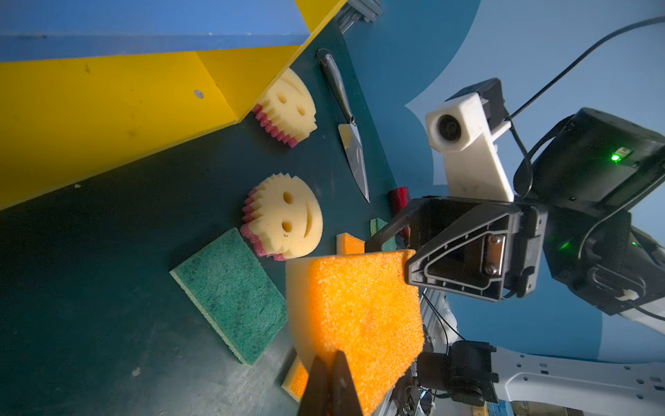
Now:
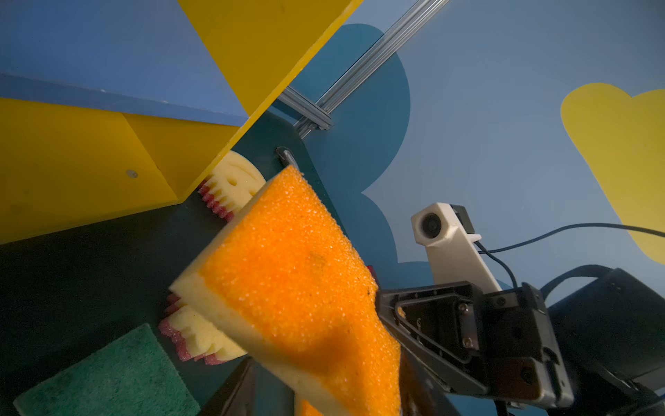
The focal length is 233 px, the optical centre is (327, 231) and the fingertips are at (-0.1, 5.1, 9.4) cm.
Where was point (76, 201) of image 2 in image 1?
[166, 125]
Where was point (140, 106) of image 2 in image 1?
[232, 42]
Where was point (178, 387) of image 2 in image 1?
[261, 273]
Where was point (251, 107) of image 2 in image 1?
[313, 23]
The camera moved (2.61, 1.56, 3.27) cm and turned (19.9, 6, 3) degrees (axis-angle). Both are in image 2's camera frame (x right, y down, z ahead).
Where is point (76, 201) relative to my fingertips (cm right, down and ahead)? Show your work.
In image 1: (166, 125)
Lens distortion: small
With the camera's turn undone = (166, 125) rotated by (-19.9, -6, -3) degrees = (140, 217)
Disparity in x = 140 - 76 = 64 px
Pixels from centre = 140 - 327 = -187 px
Depth = (focal length × move right - pixels from centre × move ahead) / disparity = (233 × 2.61 - (-187) × 3.27) / 64 = (608.13 - (-611.49)) / 64 = 1219.62 / 64 = 19.1 cm
Right of the camera = (x - centre x) × depth / focal length = (76 - 327) × 19.1 / 233 = -20.6 cm
Down from the camera = (y - centre y) × depth / focal length = (201 - 231) × 19.1 / 233 = -2.5 cm
From the fingertips = (right, down, depth) - fingertips = (-20.6, -2.5, 19.1) - (-0.1, 5.1, 9.4) = (-20.5, -7.6, 9.7) cm
Between the fingers? no
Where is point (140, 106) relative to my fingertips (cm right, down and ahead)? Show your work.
In image 1: (232, 42)
Lens distortion: small
With the camera's turn undone = (232, 42) rotated by (-19.9, -6, -3) degrees = (216, 150)
Disparity in x = 216 - 140 = 76 px
Pixels from centre = 216 - 327 = -111 px
Depth = (focal length × move right - pixels from centre × move ahead) / disparity = (233 × 2.61 - (-111) × 3.27) / 76 = (608.13 - (-362.97)) / 76 = 971.1 / 76 = 12.8 cm
Right of the camera ≈ -10.2 cm
Down from the camera ≈ -6.4 cm
From the fingertips = (right, down, depth) - fingertips = (-10.2, -6.4, 12.8) - (-0.1, 5.1, 9.4) = (-10.1, -11.5, 3.4) cm
Between the fingers? no
